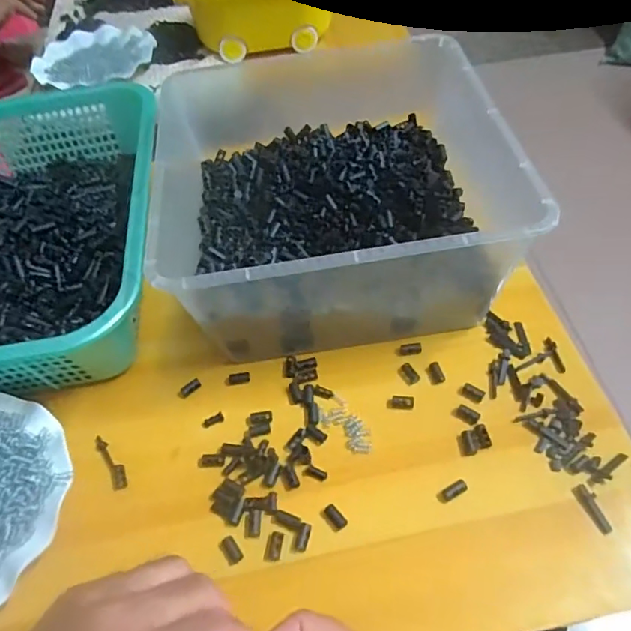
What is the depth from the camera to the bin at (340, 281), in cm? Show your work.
Edges: (149, 206), (559, 209)
Physical size across the line of sight: about 39.5 cm
Apparent size = sqrt((559 - 149)^2 + (209 - 206)^2) = 410 px
Focal length: about 540 px
Depth = focal length * physical size / apparent size = 540 * 39.5 / 410 = 52.0 cm
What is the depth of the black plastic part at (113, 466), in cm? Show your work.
Edges: (99, 436), (122, 489)
Physical size across the line of sight: about 4.9 cm
Apparent size = sqrt((122 - 99)^2 + (489 - 436)^2) = 58 px
Depth = focal length * physical size / apparent size = 540 * 4.9 / 58 = 45.6 cm
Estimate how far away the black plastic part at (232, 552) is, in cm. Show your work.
Edges: (223, 538), (238, 563)
Physical size across the line of sight: about 2.1 cm
Apparent size = sqrt((238 - 223)^2 + (563 - 538)^2) = 29 px
Depth = focal length * physical size / apparent size = 540 * 2.1 / 29 = 39.1 cm
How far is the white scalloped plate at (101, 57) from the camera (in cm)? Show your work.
Edges: (30, 67), (157, 44)
Physical size across the line of sight: about 20.7 cm
Apparent size = sqrt((157 - 30)^2 + (67 - 44)^2) = 129 px
Depth = focal length * physical size / apparent size = 540 * 20.7 / 129 = 86.7 cm
